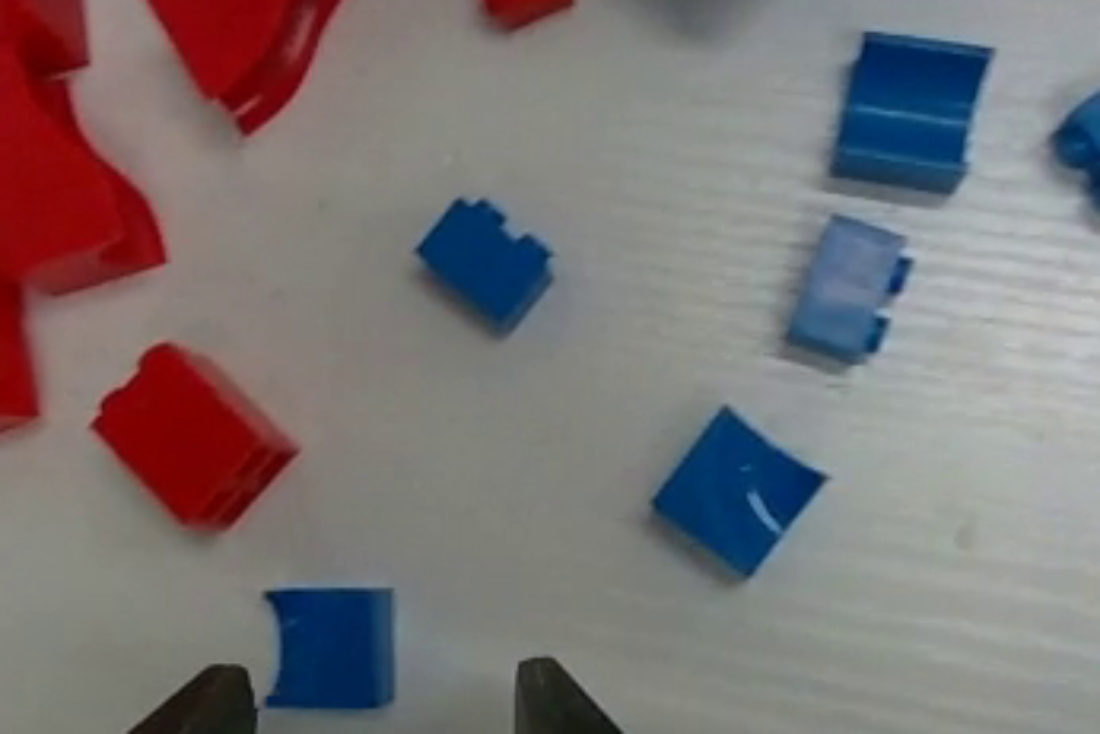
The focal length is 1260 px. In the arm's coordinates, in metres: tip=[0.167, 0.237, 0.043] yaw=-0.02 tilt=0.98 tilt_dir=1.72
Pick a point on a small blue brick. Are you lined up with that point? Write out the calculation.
Small blue brick: pixel (742, 487)
Spot straight below the gripper: (428, 681)
Offset right in the picture: about 0.043 m
Offset up in the picture: about 0.024 m
Picture right, in the arm's axes = (cos(yaw), sin(yaw)) = (cos(-0.02), sin(-0.02)) = (1.000, -0.020)
Picture up, in the arm's axes = (-sin(yaw), cos(yaw)) = (0.020, 1.000)
Move = offset right * picture right + offset up * picture up = 0.043 * (1.000, -0.020) + 0.024 * (0.020, 1.000) = (0.043, 0.023) m
Goal = tip + move = (0.167, 0.237) + (0.043, 0.023) = (0.210, 0.260) m
Length of the move = sqrt(0.043^2 + 0.023^2) = 0.049 m
Lined up (within 0.02 m)? 0.049 >= 0.02, so no
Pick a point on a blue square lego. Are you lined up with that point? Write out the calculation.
Blue square lego: pixel (332, 627)
Spot straight below the gripper: (428, 681)
Offset right in the picture: about -0.012 m
Offset up in the picture: about 0.007 m
Picture right, in the arm's axes = (cos(yaw), sin(yaw)) = (cos(-0.02), sin(-0.02)) = (1.000, -0.020)
Picture up, in the arm's axes = (-sin(yaw), cos(yaw)) = (0.020, 1.000)
Move = offset right * picture right + offset up * picture up = -0.012 * (1.000, -0.020) + 0.007 * (0.020, 1.000) = (-0.012, 0.007) m
Goal = tip + move = (0.167, 0.237) + (-0.012, 0.007) = (0.155, 0.244) m
Length of the move = sqrt((-0.012)^2 + 0.007^2) = 0.014 m
Lined up (within 0.02 m)? 0.014 < 0.02, so yes
